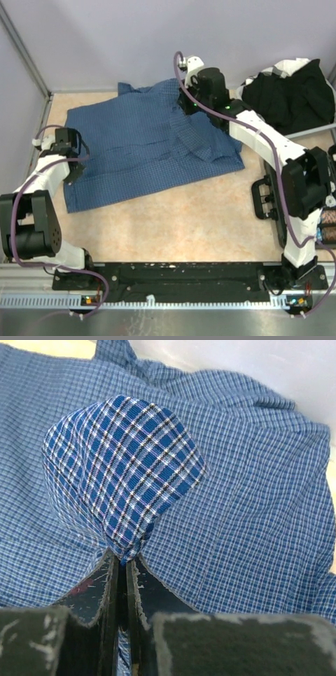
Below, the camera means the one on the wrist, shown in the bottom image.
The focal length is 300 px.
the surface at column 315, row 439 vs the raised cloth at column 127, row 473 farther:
The surface at column 315, row 439.
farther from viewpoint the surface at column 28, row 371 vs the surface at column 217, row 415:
The surface at column 28, row 371.
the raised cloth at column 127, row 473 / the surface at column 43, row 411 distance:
14.5 inches.
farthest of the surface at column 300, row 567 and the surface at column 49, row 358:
The surface at column 49, row 358.
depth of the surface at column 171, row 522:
14.4 inches.
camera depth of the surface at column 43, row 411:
16.3 inches.
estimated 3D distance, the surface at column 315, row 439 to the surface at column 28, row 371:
16.2 inches.
